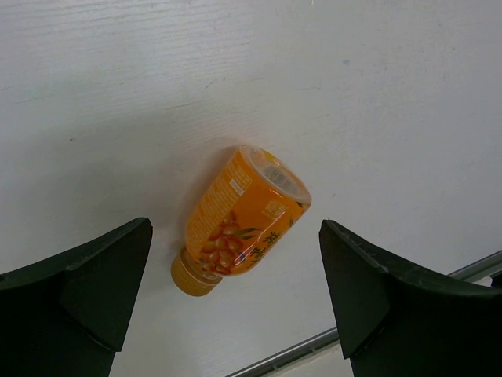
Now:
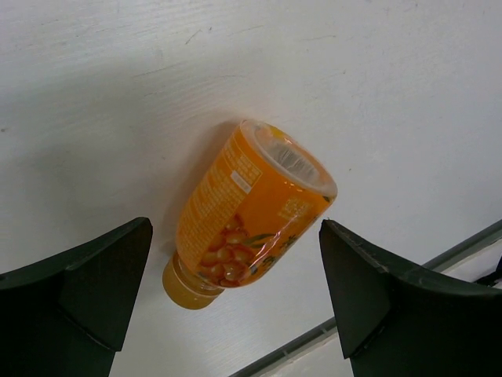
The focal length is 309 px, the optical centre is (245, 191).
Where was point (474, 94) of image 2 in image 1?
[443, 140]
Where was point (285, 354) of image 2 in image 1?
[275, 368]
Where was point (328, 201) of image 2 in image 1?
[301, 206]
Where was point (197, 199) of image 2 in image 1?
[204, 201]
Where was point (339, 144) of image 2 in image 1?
[324, 172]
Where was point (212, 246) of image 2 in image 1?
[212, 236]
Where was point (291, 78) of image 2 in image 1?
[284, 117]
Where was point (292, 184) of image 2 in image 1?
[273, 191]
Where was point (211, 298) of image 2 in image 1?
[210, 286]
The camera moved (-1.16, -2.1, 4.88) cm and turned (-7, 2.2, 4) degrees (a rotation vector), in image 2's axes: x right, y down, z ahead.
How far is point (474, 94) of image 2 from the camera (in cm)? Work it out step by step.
In image 1: (443, 140)
Lens distortion: small
Corrected for the turn = (443, 140) rotated by (7, -2.2, -4) degrees = (427, 88)
Shift in x = 427 - 474 = -47 px
Pixels from centre = 427 - 245 = 182 px
Depth = (focal length * move right - pixels from centre * move ahead) / shift = (309 * (-1.16) - 182 * 4.88) / (-47) = (-358.44 - 888.16) / (-47) = -1246.6 / (-47) = 26.5 cm
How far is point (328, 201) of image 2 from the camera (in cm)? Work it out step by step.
In image 1: (301, 206)
Lens distortion: small
Corrected for the turn = (301, 206) rotated by (7, -2.2, -4) degrees = (289, 165)
Shift in x = 289 - 328 = -39 px
Pixels from centre = 289 - 245 = 44 px
Depth = (focal length * move right - pixels from centre * move ahead) / shift = (309 * (-1.16) - 44 * 4.88) / (-39) = (-358.44 - 214.72) / (-39) = -573.16 / (-39) = 14.7 cm
